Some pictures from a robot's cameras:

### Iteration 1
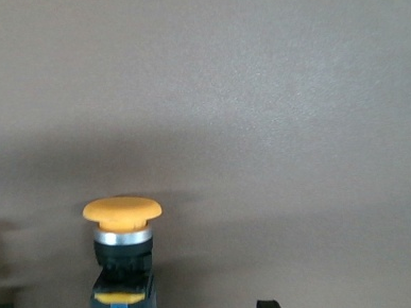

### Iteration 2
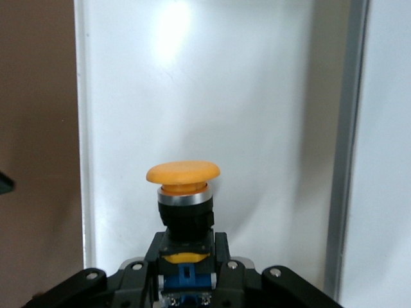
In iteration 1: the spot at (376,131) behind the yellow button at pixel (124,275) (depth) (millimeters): 31
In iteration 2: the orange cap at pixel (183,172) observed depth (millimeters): 123

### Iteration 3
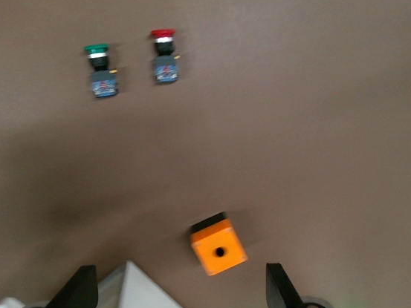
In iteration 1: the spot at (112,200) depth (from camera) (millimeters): 209
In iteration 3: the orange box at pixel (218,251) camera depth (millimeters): 516
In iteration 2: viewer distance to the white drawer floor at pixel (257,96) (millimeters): 180
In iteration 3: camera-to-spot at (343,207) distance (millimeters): 583
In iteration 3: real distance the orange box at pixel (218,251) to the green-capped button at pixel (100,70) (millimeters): 366
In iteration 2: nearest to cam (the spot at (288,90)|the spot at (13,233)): spot at (288,90)
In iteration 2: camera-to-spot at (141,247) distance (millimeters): 195
